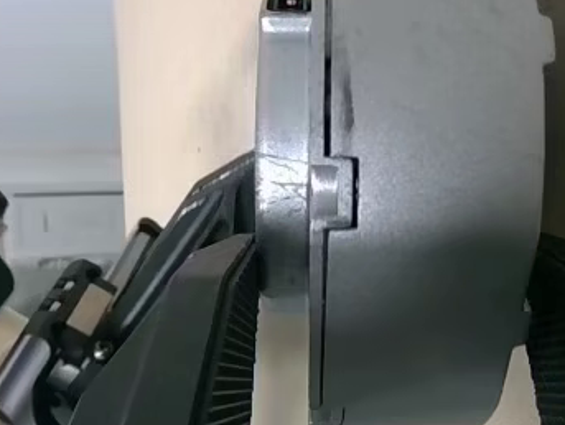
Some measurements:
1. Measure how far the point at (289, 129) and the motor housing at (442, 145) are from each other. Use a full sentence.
The Euclidean distance from the point at (289, 129) to the motor housing at (442, 145) measures 0.9 in.
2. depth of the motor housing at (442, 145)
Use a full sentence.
Relative to the camera, the motor housing at (442, 145) sits at a depth of 3.1 in.
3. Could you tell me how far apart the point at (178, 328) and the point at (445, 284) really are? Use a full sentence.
The point at (178, 328) and the point at (445, 284) are 1.3 in apart.
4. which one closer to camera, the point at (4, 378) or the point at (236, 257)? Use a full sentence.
Comparing the point at (4, 378) with the point at (236, 257), the nearer to the camera is the point at (236, 257).
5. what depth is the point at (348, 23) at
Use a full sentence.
In this image, the depth of the point at (348, 23) is roughly 3.1 in.
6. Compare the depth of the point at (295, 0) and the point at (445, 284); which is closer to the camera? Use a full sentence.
Of the point at (295, 0) and the point at (445, 284), the camera is closer to the point at (445, 284).
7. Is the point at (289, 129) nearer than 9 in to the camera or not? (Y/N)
Y
